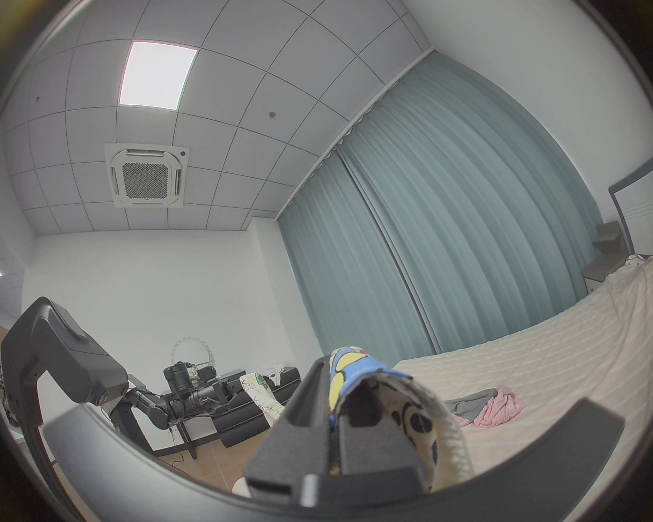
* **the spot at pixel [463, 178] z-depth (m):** 1.152
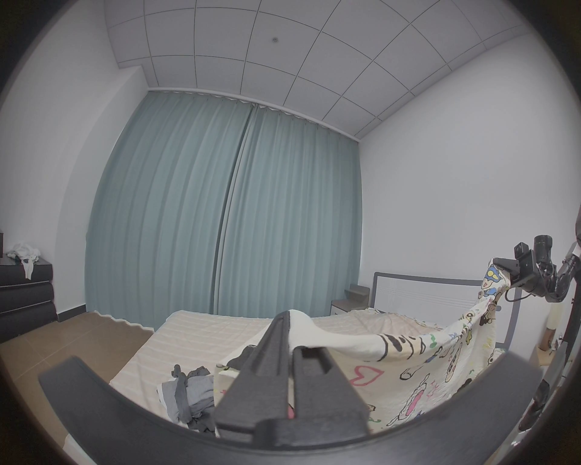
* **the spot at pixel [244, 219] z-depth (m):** 1.532
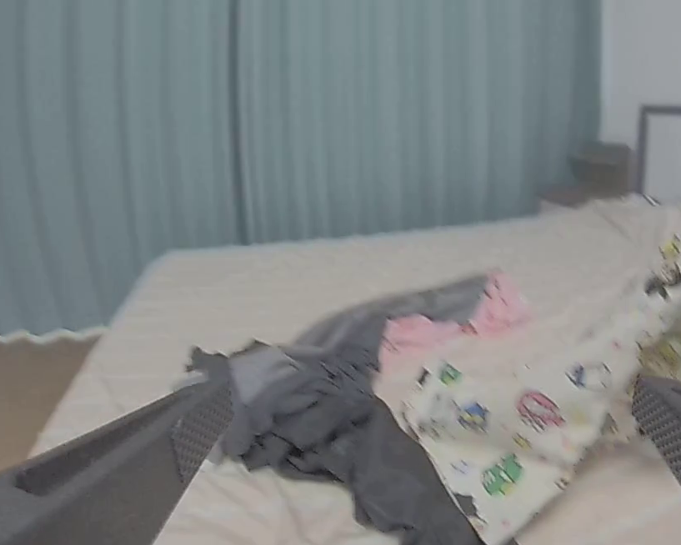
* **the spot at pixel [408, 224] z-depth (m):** 1.821
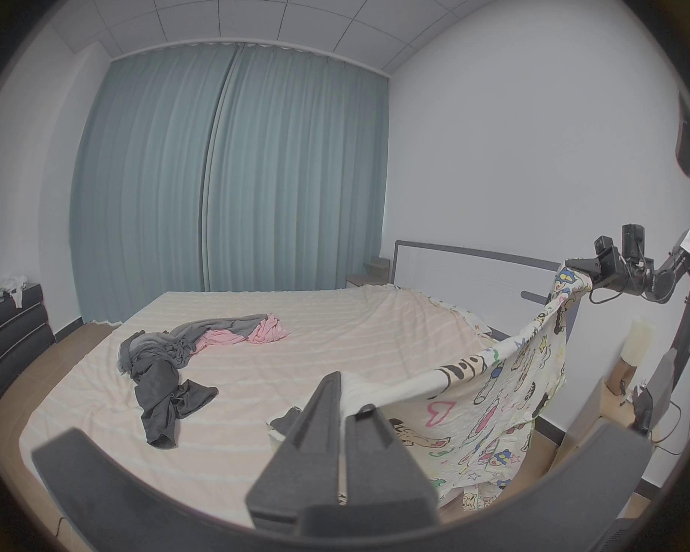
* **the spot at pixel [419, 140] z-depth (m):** 1.440
